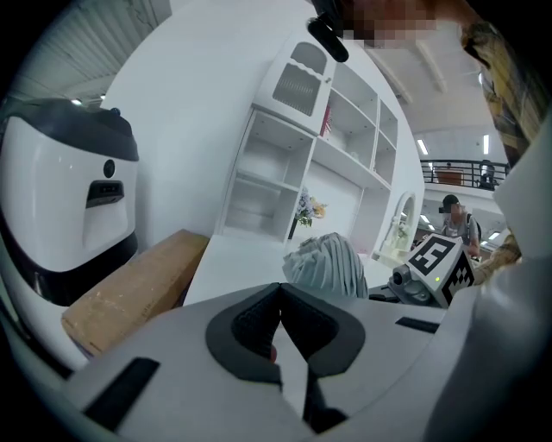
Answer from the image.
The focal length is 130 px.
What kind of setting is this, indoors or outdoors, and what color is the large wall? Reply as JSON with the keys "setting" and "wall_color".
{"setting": "indoors", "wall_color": "white"}
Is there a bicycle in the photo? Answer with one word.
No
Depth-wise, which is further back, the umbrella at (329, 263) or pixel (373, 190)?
pixel (373, 190)
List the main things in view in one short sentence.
There is a white shelving unit, some flowers, a pale grey-blue pleated fabric item, a brown box-like object, a white and black machine, a device with black-and-white markers, and people.
